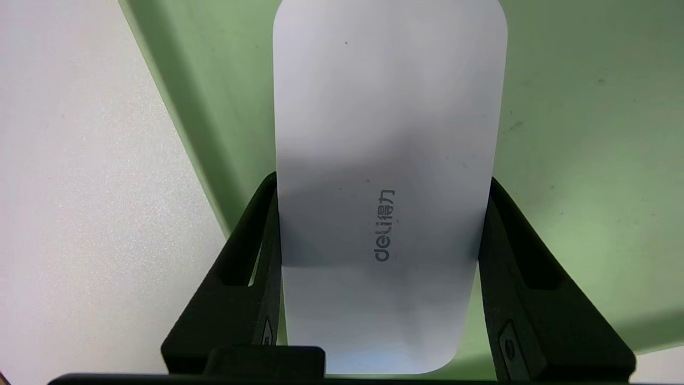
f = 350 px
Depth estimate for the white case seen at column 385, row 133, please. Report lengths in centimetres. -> 10.6 cm
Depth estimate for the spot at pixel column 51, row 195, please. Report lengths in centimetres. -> 13.6 cm
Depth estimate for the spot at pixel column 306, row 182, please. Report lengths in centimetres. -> 11.0 cm
